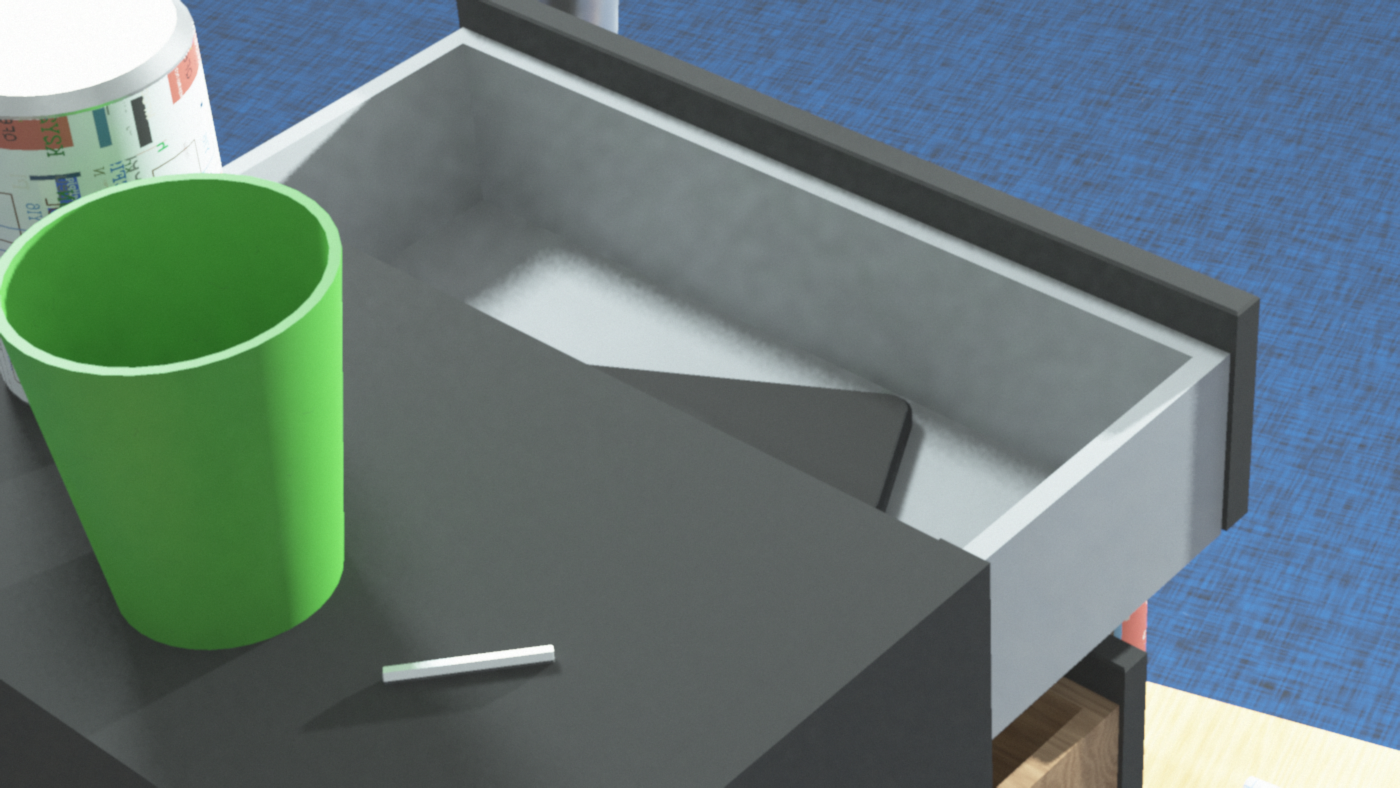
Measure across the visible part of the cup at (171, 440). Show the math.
True span ~ 12.2 cm
Opposite edges: (170, 175), (173, 645)
Span in pixels = sqrt((173 - 170)**2 + (645 - 175)**2) = 470 px
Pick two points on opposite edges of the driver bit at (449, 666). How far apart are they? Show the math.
True span ~ 4.4 cm
Opposite edges: (382, 675), (553, 653)
Span in pixels = sqrt((553 - 382)**2 + (675 - 653)**2) = 172 px
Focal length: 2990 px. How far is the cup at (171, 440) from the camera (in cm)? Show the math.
Depth = focal length * true span / span in pixels = 2990 * 12.2 / 470 = 77.6 cm
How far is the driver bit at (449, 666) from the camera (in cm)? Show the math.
Depth = focal length * true span / span in pixels = 2990 * 4.4 / 172 = 76.5 cm
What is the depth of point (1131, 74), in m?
3.283
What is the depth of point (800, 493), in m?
0.813
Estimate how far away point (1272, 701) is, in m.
2.484
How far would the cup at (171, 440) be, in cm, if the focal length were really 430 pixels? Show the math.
Depth = focal length * true span / span in pixels = 430 * 12.2 / 470 = 11.2 cm
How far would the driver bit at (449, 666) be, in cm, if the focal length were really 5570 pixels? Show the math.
Depth = focal length * true span / span in pixels = 5570 * 4.4 / 172 = 142.5 cm
